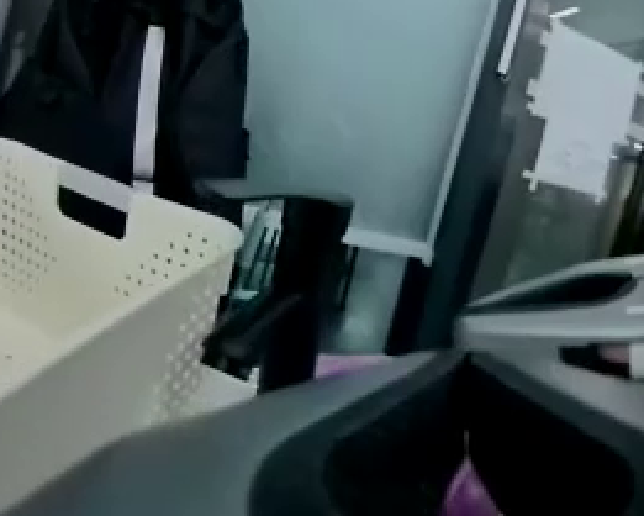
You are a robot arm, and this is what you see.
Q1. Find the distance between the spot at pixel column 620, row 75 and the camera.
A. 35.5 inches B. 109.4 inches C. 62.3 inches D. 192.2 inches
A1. A.

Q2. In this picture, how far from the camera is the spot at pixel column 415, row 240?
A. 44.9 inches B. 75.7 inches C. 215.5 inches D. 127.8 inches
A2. A.

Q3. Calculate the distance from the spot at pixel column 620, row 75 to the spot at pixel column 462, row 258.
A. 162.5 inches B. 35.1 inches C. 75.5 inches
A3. B.

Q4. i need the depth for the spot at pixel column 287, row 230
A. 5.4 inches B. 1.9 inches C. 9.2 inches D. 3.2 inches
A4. C.

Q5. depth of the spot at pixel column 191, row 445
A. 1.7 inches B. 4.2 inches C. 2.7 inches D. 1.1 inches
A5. C.

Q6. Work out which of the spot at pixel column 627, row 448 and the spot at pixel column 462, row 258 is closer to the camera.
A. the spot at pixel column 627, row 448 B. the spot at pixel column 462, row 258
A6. A.

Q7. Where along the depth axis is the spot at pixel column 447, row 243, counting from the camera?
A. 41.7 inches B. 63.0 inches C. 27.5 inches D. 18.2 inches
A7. A.

